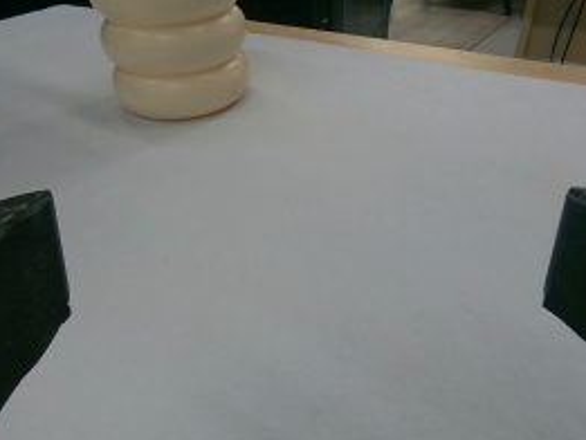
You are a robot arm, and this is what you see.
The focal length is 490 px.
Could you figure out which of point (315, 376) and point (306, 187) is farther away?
Point (306, 187)

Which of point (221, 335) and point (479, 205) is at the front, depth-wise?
Point (221, 335)

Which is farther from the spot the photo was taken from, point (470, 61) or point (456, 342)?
Point (470, 61)

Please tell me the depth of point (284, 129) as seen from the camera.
13.1 inches

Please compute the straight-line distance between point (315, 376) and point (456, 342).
2.1 inches

